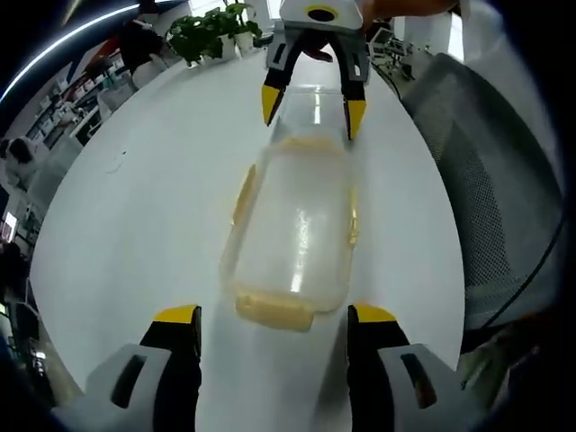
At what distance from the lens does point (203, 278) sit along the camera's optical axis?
0.164 meters

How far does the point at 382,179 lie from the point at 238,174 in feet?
0.558

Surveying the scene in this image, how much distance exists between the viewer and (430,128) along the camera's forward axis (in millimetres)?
256

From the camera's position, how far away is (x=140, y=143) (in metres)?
0.313

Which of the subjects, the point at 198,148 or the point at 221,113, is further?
the point at 221,113

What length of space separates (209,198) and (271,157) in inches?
3.55

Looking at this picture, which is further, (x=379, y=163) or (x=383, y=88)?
(x=383, y=88)

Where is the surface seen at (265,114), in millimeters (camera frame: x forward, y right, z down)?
(196, -21, -119)

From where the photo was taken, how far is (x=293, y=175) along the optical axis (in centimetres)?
20.9

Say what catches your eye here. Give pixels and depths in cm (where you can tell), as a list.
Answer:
- clear container (295, 229)
- white table (135, 198): 22.9 cm

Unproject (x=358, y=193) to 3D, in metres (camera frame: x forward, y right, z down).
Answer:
(0.190, 0.079, -0.026)

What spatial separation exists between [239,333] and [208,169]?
196 mm

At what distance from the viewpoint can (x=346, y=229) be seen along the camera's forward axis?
0.567 ft

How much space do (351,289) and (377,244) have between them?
0.163 ft

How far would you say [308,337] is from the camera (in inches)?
5.21

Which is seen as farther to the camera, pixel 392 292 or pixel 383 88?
pixel 383 88

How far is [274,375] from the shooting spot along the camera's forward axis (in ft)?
0.386

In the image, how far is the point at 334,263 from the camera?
0.523 ft
